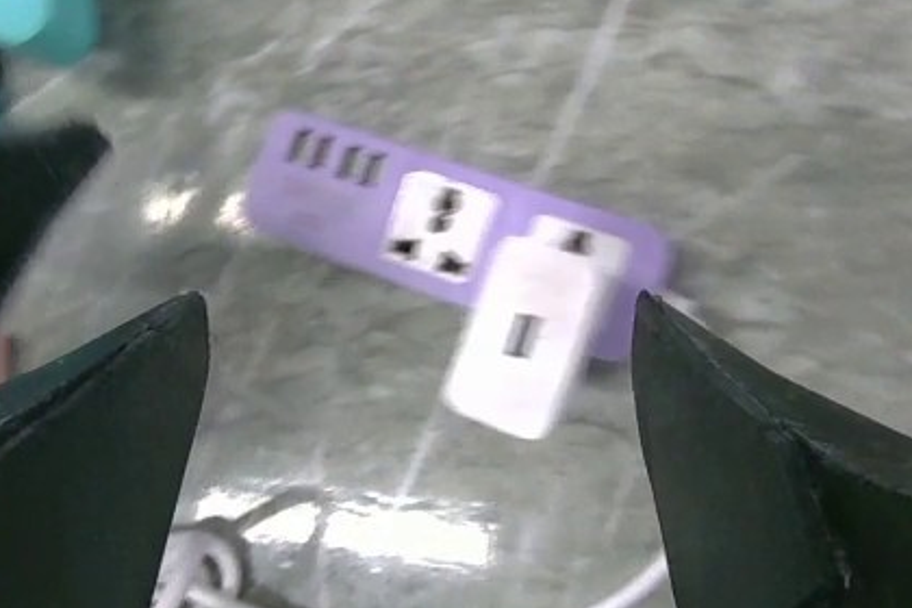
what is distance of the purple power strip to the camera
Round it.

31 centimeters.

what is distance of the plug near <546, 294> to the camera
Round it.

24 centimeters.

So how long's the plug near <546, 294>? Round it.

5 centimeters.

